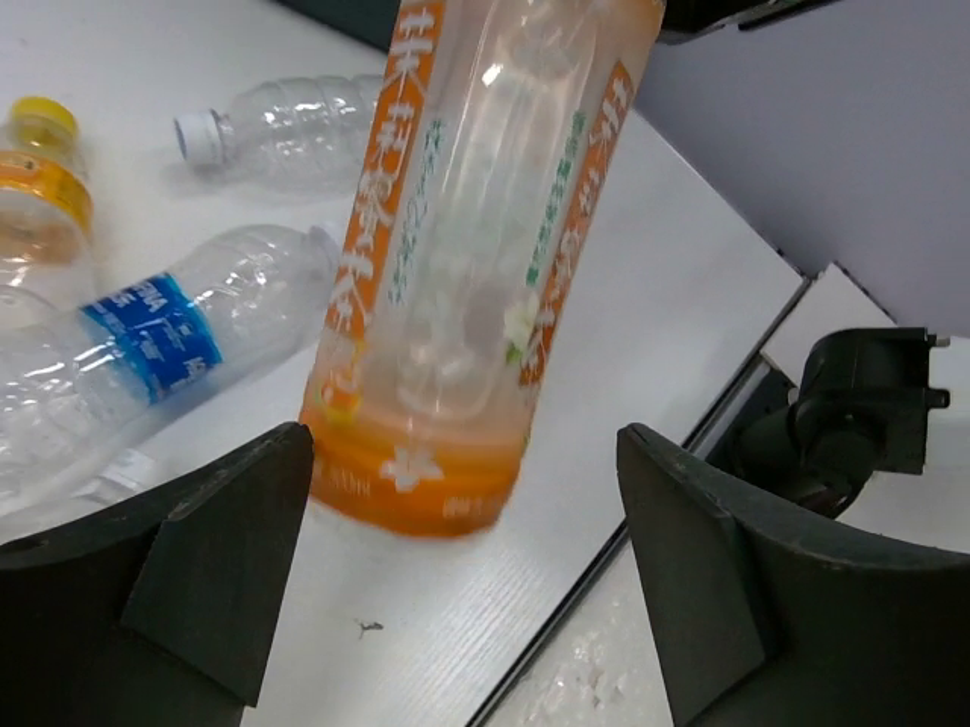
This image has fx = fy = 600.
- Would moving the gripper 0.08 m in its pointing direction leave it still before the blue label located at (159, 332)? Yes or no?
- yes
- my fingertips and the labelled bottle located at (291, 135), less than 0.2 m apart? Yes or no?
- no
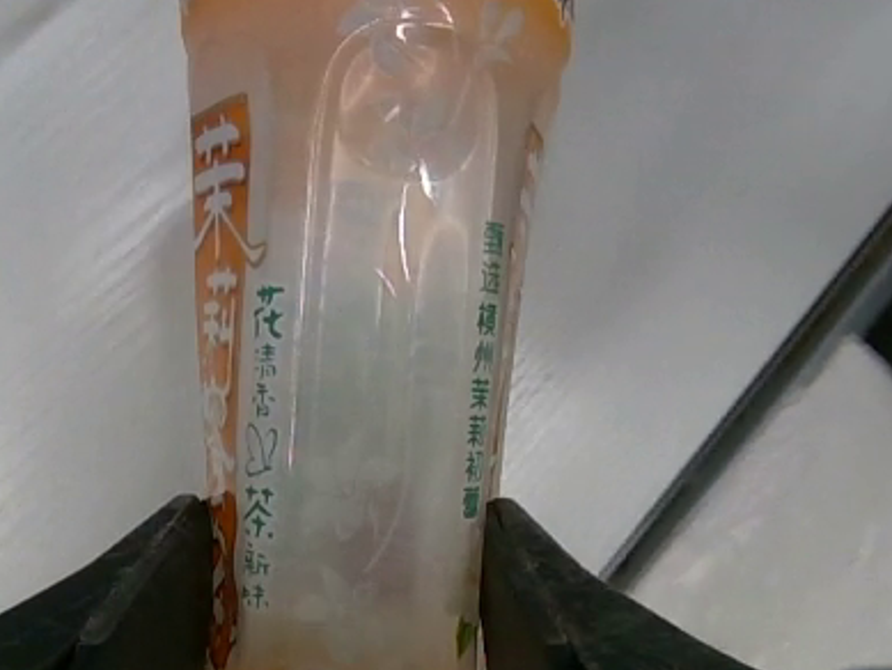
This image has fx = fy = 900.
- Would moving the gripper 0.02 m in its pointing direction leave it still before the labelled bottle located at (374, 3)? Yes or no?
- yes
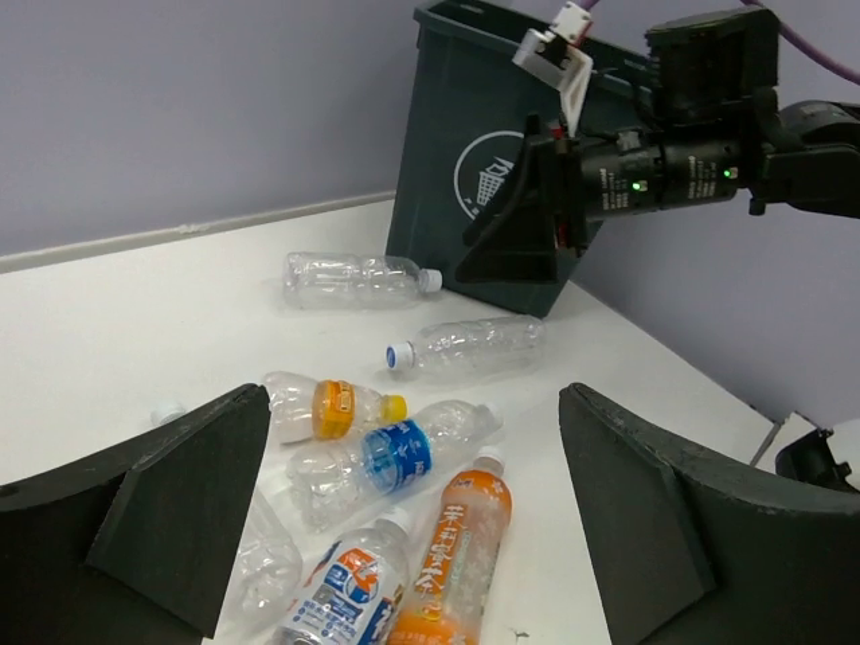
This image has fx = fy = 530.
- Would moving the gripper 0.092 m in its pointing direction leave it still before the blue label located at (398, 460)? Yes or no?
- yes
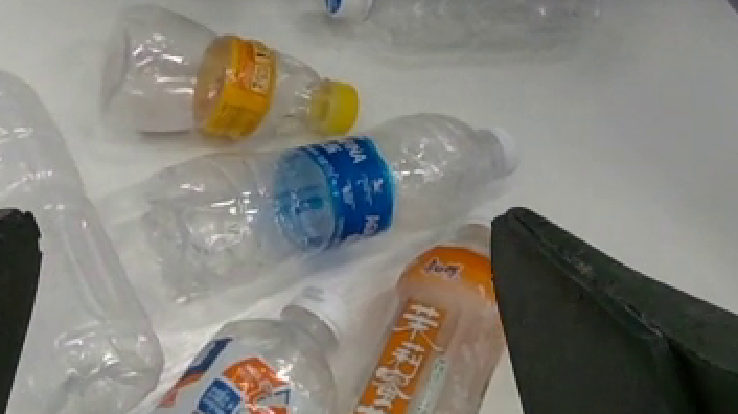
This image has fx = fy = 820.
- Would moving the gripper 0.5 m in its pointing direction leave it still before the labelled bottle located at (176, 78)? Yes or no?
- no
